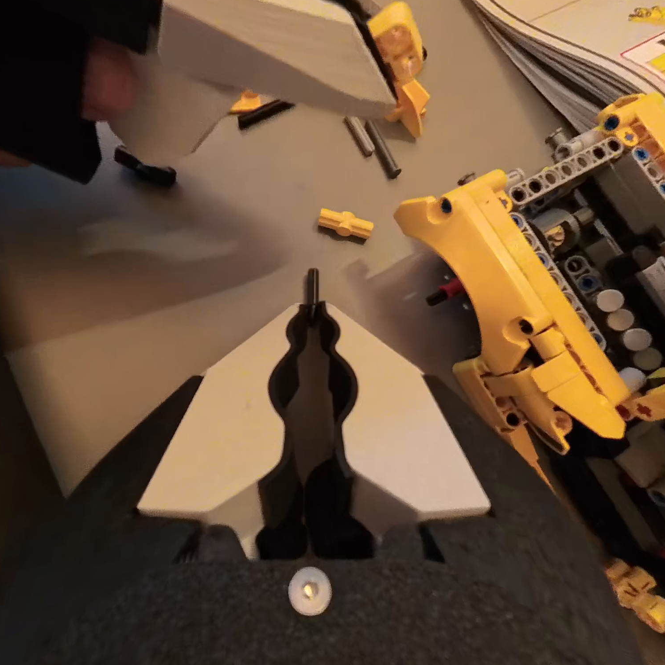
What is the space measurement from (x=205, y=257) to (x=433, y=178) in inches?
4.57

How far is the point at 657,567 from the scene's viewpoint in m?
0.14

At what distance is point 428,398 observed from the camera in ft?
0.29

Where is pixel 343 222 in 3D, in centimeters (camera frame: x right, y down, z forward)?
(0.4, -4.8, 15.9)

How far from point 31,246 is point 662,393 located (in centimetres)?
22.7

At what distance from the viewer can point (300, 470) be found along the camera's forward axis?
0.14 m

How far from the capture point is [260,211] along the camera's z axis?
0.532 feet

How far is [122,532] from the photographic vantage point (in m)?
0.06

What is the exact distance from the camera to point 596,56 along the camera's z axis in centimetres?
17.7

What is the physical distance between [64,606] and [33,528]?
86 mm

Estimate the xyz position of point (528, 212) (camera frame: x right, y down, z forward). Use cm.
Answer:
(9.1, -5.6, 17.3)

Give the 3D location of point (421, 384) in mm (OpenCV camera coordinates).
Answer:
(23, 14, 93)

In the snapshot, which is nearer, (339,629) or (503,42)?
(339,629)

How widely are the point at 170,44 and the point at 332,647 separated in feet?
0.34

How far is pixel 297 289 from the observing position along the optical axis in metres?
0.16

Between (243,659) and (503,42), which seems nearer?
(243,659)

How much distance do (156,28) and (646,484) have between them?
20.3cm

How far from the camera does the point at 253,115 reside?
0.17 meters

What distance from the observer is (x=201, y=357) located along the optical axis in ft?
0.47

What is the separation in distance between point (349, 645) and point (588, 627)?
0.111 ft

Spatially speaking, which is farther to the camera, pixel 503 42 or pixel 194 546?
pixel 503 42
